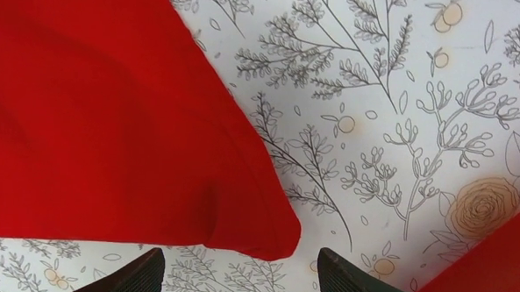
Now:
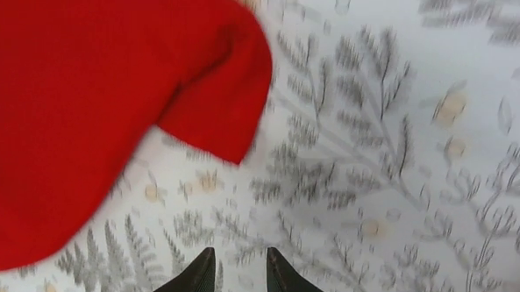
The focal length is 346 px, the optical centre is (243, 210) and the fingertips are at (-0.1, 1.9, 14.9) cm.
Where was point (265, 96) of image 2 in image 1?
out of view
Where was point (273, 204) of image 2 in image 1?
[256, 81]
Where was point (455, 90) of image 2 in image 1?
[458, 0]
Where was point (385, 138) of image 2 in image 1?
[385, 34]
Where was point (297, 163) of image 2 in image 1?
[293, 42]
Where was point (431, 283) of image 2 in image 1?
[385, 187]
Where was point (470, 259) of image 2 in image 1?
[422, 167]
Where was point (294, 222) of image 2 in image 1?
[274, 106]
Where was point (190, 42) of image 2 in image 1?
out of view
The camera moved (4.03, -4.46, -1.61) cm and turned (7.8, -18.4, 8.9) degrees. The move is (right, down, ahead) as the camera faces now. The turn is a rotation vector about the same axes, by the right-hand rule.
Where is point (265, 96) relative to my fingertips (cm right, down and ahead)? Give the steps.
Match in image 1: out of view, so can't triangulate
Depth ≈ 18.2 cm
Right of the camera = (x − centre x) × depth / focal length = (265 − 243) × 18.2 / 346 = 1.2 cm
Down from the camera = (y − centre y) × depth / focal length = (96 − 210) × 18.2 / 346 = -6.0 cm
Offset = (right, down, depth) − fingertips = (1.2, -6.0, 18.2) − (-0.1, 1.9, 14.9) = (1.3, -7.9, 3.3) cm
If I closed now, would that point be between the fingertips? no
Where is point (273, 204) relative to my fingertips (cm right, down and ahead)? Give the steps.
Match in image 1: (256, 81)
Lens distortion: small
With the camera's turn undone = (256, 81) rotated by (-7.8, 18.4, -8.9) degrees = (352, 118)
Parallax in y = 118 − 204 = -86 px
Pixels from centre = 118 − 210 = -92 px
Depth = (focal length × move down − pixels from centre × move ahead) / parallax = (346 × (-4.46) − (-92) × (-1.61)) / (-86) = (-1543.16 − 148.12) / (-86) = -1691.28 / (-86) = 19.7 cm
Right of the camera = (x − centre x) × depth / focal length = (273 − 243) × 19.7 / 346 = 1.7 cm
Down from the camera = (y − centre y) × depth / focal length = (204 − 210) × 19.7 / 346 = -0.3 cm
Offset = (right, down, depth) − fingertips = (1.7, -0.3, 19.7) − (-0.1, 1.9, 14.9) = (1.8, -2.2, 4.8) cm
If I closed now, would that point be between the fingertips? no
